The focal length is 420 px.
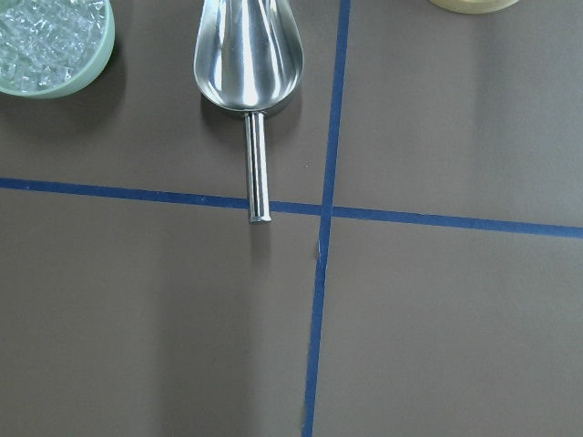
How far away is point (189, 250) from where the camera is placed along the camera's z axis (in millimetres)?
399

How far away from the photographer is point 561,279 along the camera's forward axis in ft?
1.290

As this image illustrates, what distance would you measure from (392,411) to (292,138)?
0.271 metres

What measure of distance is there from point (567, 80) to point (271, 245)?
325 millimetres

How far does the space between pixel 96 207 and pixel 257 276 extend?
168mm

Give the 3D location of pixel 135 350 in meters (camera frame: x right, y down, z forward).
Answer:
(-0.148, 0.126, 0.395)

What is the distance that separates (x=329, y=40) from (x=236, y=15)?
9.1 centimetres

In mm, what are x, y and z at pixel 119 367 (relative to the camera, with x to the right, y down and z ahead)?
(-162, 141, 395)

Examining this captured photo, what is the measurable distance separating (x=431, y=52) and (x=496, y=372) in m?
0.309

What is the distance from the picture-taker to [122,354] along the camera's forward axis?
15.56 inches

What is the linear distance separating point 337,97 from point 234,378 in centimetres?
28.3

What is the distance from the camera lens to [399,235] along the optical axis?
1.303 ft

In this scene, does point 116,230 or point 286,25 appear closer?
point 286,25

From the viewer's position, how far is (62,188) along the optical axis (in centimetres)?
40.4

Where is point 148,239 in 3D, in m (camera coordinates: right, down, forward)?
(-0.137, 0.022, 0.400)

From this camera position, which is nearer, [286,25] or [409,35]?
[286,25]

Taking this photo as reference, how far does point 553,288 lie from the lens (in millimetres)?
393

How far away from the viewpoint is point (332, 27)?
408 mm

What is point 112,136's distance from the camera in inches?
15.97

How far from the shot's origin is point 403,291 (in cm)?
39.4
